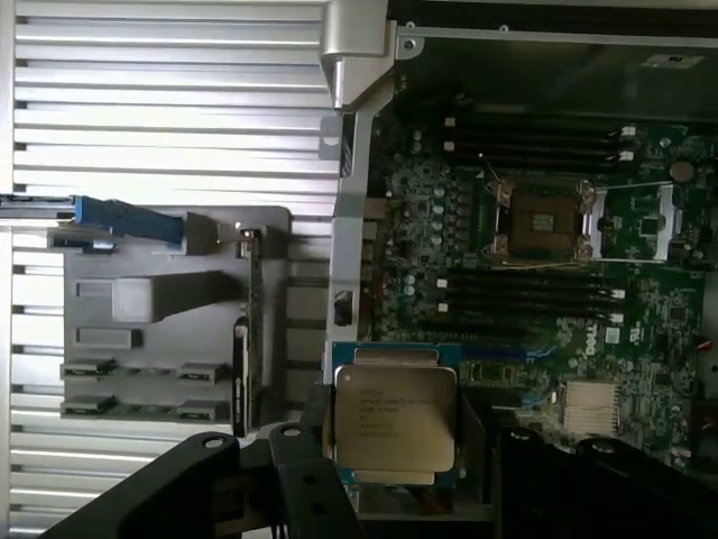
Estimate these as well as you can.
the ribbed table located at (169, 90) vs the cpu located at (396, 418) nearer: the cpu
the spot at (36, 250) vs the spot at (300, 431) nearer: the spot at (300, 431)
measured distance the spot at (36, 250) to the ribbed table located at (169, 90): 8.1 inches
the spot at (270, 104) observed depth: 16.3 inches
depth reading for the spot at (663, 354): 15.1 inches
